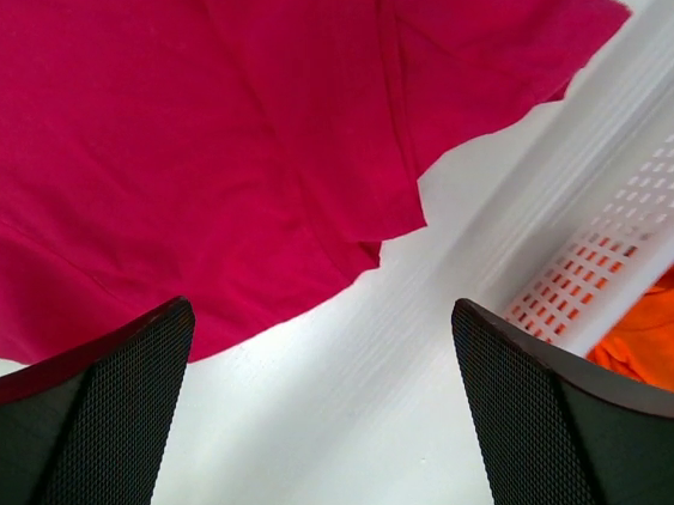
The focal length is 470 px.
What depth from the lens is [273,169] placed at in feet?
0.909

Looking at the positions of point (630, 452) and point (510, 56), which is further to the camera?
point (510, 56)

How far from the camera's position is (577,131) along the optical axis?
0.959 ft

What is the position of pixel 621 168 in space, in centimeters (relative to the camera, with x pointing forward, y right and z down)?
(30.3, 18.4, -5.5)

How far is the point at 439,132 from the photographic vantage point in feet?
0.866

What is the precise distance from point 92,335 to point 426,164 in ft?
0.759

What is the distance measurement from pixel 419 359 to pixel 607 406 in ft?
0.891

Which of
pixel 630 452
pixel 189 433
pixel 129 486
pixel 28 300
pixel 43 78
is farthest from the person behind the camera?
pixel 189 433

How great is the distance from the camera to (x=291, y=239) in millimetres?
289

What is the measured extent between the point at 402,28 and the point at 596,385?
0.223 m

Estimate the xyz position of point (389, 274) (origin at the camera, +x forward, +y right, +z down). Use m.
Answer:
(0.311, 0.035, 0.015)

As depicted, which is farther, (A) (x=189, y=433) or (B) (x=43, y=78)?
(A) (x=189, y=433)

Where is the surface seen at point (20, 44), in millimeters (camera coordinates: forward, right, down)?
(240, -166, -109)

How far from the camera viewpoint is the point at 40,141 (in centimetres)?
25.7

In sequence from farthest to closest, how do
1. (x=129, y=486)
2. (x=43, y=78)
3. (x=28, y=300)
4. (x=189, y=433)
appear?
(x=189, y=433) > (x=28, y=300) > (x=43, y=78) > (x=129, y=486)

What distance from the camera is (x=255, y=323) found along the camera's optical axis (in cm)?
30.8

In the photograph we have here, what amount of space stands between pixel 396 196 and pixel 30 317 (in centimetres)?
23.4

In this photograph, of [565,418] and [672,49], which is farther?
[672,49]

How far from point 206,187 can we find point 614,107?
255 mm

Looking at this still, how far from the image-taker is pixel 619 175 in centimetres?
30.4

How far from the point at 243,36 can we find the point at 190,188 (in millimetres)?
90

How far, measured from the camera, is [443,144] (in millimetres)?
268

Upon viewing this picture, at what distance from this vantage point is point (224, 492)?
0.359 m
